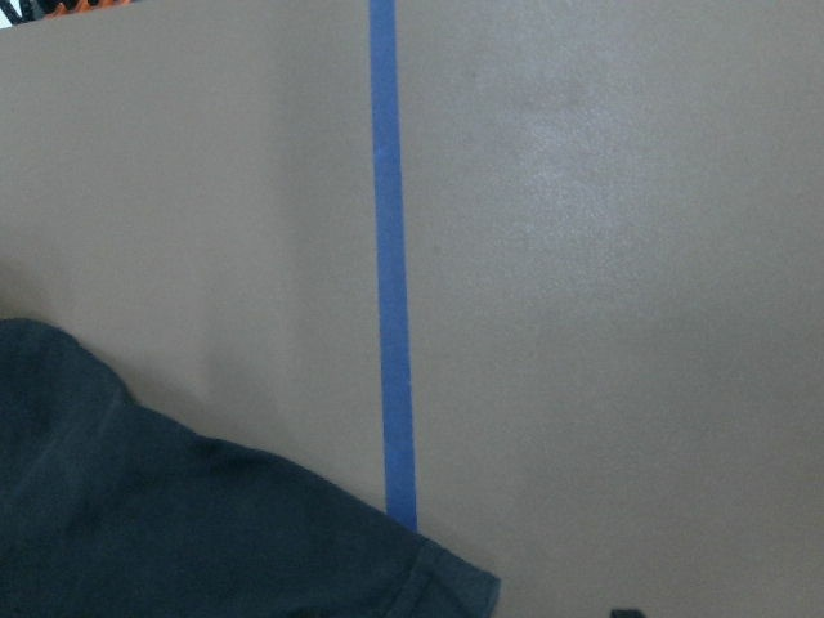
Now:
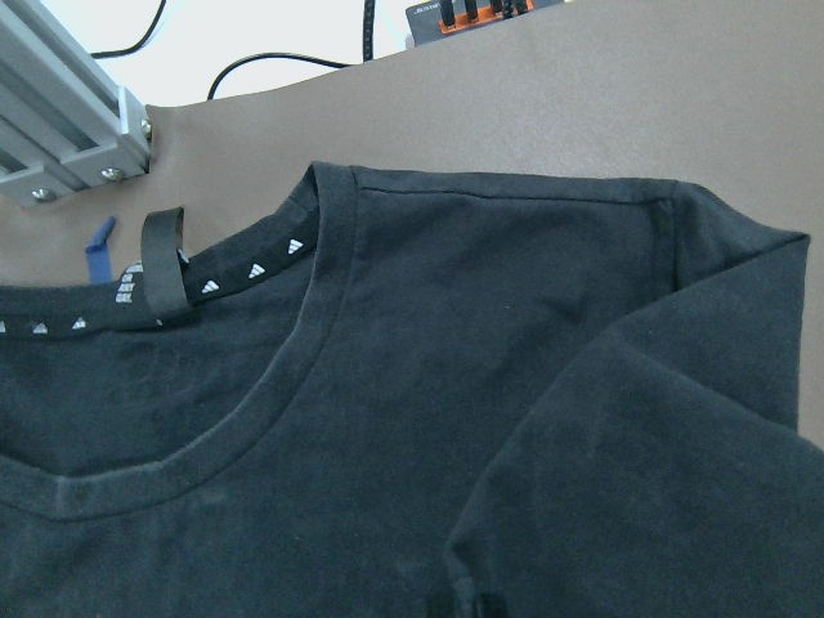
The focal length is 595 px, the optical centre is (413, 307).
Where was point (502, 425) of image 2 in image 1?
out of view
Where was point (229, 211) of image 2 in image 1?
out of view
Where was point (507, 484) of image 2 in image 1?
out of view
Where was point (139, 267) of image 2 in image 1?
out of view
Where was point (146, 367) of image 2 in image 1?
out of view
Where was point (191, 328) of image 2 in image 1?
out of view
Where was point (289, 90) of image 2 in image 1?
out of view
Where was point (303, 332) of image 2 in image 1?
out of view
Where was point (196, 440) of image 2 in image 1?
out of view
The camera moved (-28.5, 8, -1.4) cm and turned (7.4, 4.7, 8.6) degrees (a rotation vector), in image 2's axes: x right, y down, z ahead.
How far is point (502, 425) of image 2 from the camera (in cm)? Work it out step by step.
In image 1: out of view, so can't triangulate
Estimated depth ≈ 21.8 cm
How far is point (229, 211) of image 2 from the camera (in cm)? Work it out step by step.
In image 1: out of view, so can't triangulate
Estimated depth ≈ 26.3 cm
